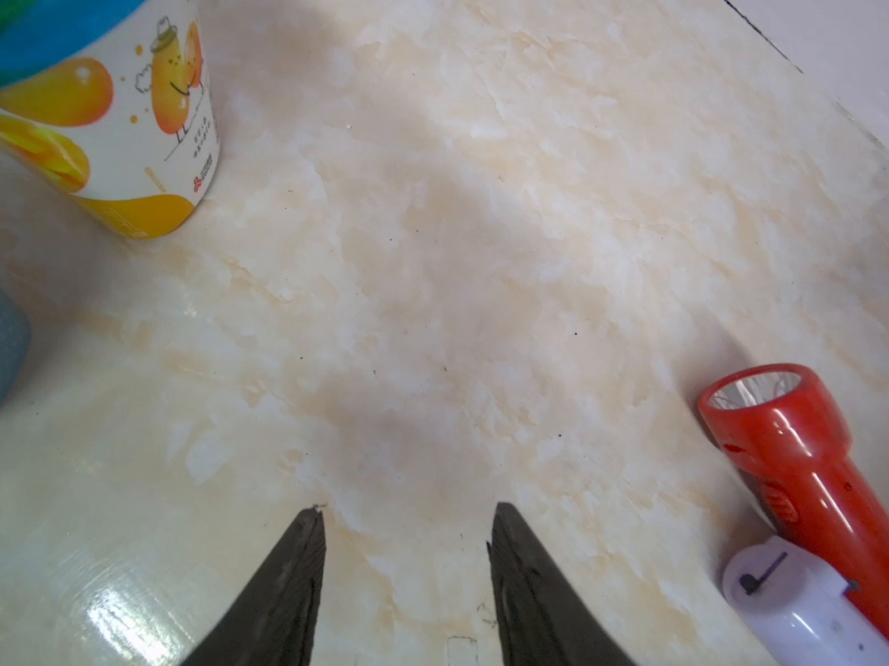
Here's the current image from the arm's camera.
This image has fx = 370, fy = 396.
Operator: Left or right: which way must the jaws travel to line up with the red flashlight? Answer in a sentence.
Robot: To line up with the red flashlight, the gripper must shift right.
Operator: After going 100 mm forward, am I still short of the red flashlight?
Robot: No.
